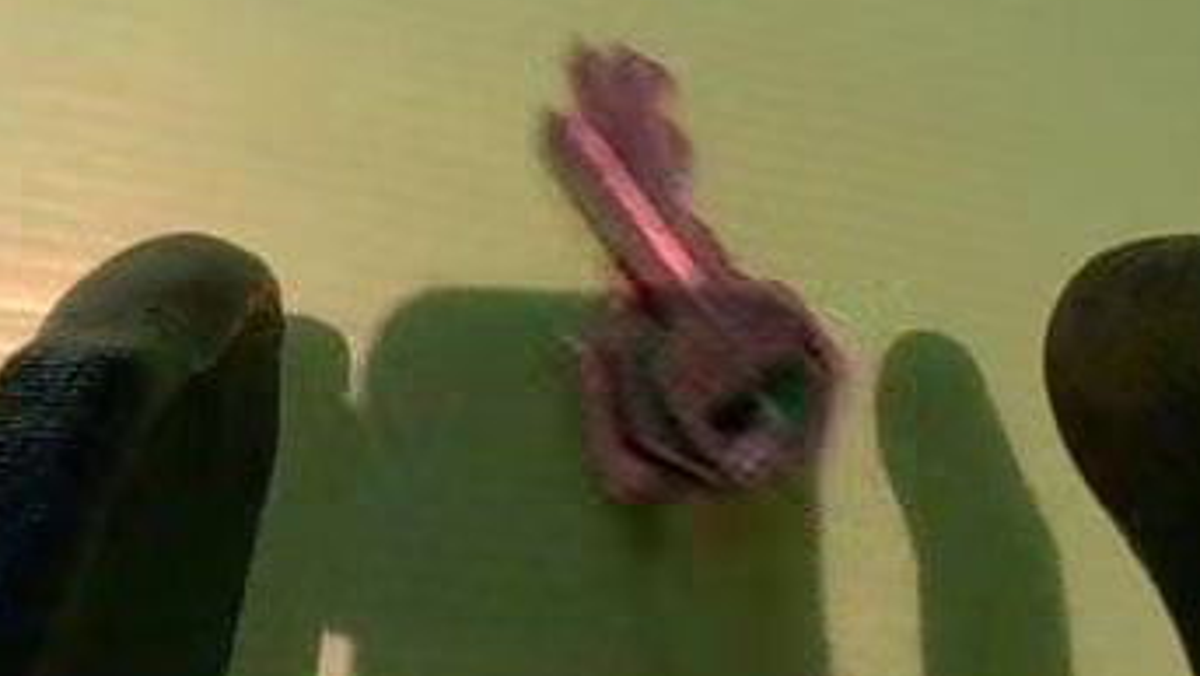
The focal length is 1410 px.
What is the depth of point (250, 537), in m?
0.10
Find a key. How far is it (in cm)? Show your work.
Pixel: (708, 366)
Opposite edges: (662, 67), (725, 490)
Size in the image = sqrt((725 - 662)^2 + (490 - 67)^2) = 428 px
True size: about 4.5 cm
Distance from the camera = focal length * true size / size in the image = 1410 * 4.5 / 428 = 14.8 cm
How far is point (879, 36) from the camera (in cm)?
16.0
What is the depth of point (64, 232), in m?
0.13
